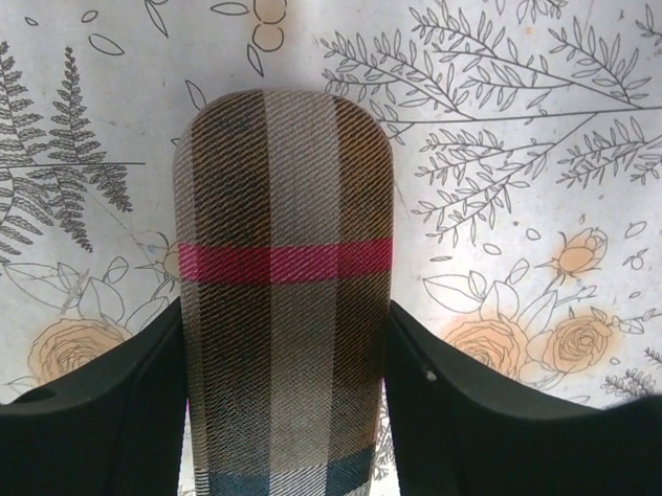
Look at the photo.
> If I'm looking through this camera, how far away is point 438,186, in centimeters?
15.4 cm
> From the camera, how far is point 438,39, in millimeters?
138 mm
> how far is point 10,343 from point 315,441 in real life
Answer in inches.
4.4 in
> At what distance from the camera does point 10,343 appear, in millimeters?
147 mm
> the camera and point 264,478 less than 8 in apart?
Yes
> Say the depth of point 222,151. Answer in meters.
0.107 m
